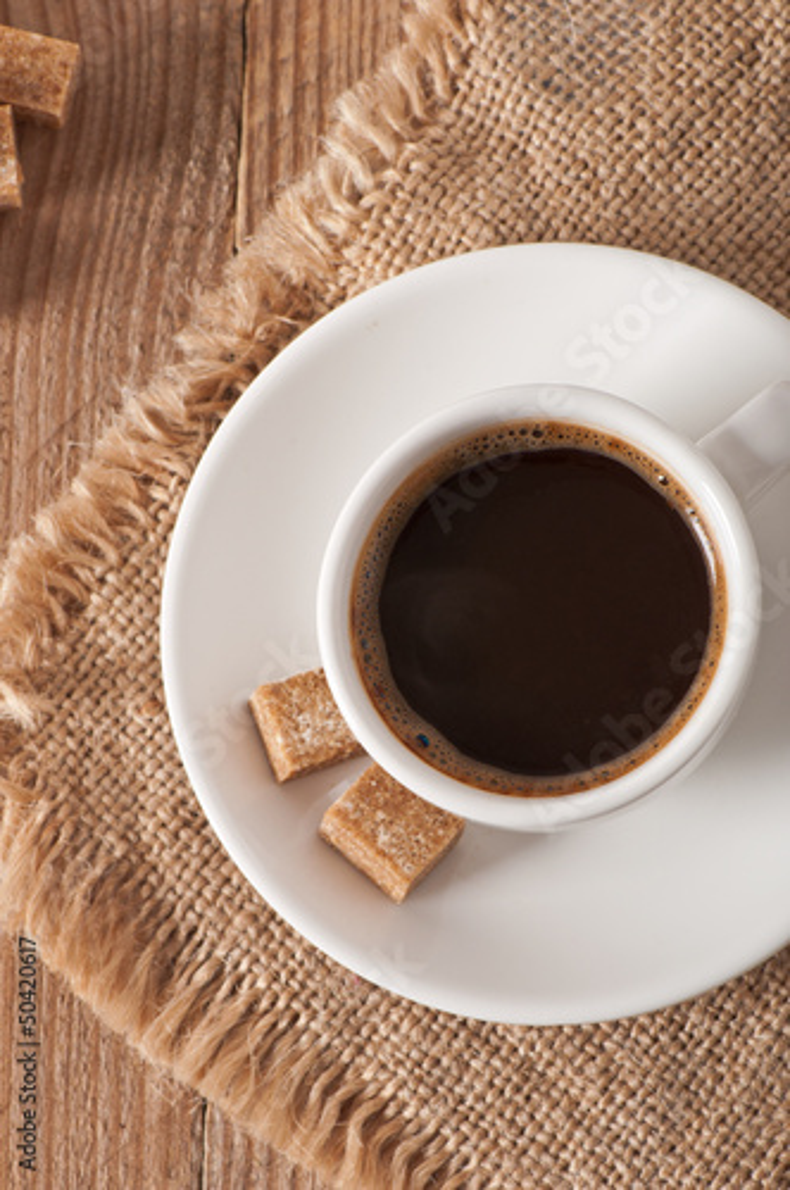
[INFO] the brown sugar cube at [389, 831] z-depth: 34.4 centimeters.
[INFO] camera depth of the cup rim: 32.7 centimeters.
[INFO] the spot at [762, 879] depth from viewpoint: 34.1 centimeters.
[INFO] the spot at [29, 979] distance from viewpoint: 40.6 centimeters.
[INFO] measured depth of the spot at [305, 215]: 38.7 centimeters.
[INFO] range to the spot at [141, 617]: 39.0 centimeters.
